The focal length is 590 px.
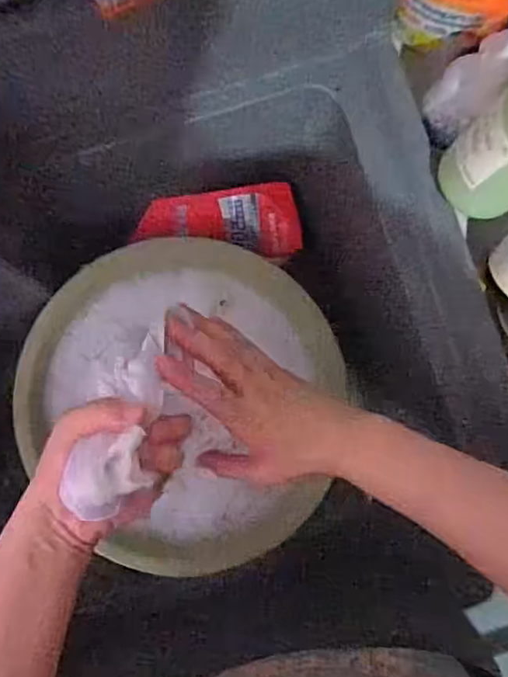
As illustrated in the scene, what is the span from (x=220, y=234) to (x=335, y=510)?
1.108 ft

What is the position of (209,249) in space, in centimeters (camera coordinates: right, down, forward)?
(-5.1, -9.8, 65.9)

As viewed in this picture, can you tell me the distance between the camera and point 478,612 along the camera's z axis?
1.707ft

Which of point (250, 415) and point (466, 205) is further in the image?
point (466, 205)

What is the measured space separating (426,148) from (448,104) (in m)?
0.040

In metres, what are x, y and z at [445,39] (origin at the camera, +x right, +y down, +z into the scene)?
(0.172, -0.271, 0.556)

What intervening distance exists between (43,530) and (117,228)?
13.72 inches

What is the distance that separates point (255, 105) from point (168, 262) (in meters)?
0.187

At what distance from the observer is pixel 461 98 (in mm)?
522

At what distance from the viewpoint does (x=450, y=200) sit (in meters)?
0.552

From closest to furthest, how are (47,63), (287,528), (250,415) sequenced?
(250,415), (47,63), (287,528)

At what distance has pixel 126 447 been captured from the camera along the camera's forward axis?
1.141 feet

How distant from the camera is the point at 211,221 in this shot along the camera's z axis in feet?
2.265

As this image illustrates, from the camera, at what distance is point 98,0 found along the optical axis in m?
0.415

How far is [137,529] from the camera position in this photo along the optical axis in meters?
0.618

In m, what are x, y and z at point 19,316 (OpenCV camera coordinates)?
(-0.241, -0.022, 0.593)

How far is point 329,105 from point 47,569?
47.8 cm

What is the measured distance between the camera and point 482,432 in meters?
0.544

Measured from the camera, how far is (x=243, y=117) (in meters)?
0.596

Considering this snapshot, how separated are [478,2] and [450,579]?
1.620 ft

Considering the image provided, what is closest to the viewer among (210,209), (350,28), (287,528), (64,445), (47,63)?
(64,445)
